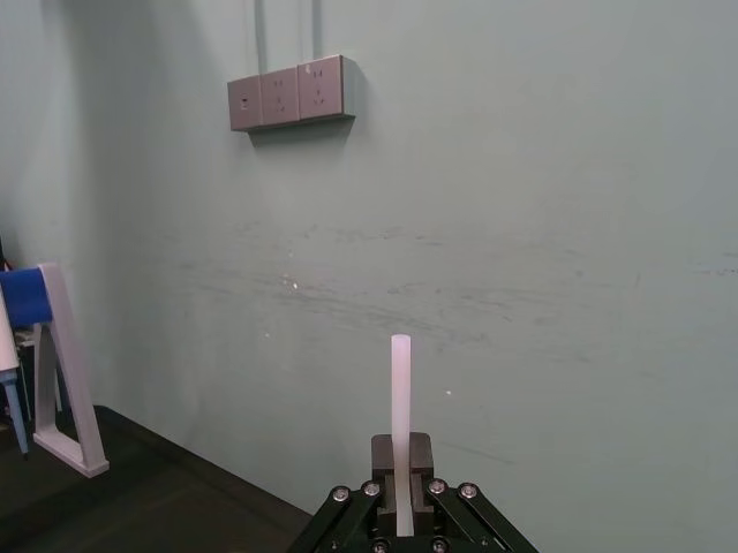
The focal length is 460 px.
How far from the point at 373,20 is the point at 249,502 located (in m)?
0.69

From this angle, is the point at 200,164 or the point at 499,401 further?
the point at 200,164

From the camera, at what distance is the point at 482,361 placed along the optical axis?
2.182 feet

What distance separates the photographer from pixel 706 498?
530mm

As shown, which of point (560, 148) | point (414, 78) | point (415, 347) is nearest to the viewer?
point (560, 148)

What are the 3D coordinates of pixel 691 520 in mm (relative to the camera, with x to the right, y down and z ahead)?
(383, 285, 542)

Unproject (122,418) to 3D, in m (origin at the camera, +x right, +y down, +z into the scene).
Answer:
(-0.413, 0.223, 0.743)

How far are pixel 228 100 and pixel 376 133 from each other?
312 mm

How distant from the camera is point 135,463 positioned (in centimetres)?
61.6

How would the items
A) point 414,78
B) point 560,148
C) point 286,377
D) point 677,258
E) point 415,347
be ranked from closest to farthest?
point 677,258 < point 560,148 < point 414,78 < point 415,347 < point 286,377

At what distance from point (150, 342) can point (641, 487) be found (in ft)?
3.66

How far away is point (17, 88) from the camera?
1385 mm

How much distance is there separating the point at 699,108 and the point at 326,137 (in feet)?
1.68

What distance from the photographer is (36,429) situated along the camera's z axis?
2.190 feet

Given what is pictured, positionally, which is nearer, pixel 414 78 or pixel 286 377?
pixel 414 78

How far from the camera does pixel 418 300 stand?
0.71m

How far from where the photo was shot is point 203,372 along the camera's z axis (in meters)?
1.07

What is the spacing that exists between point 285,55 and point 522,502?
2.687 feet

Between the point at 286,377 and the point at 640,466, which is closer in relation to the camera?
the point at 640,466

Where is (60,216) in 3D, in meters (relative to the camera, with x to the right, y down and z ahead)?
(-0.952, -0.207, 1.368)

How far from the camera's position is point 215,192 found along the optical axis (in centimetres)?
94.3

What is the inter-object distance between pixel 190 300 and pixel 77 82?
68.3 centimetres

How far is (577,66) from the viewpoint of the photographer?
53.8cm
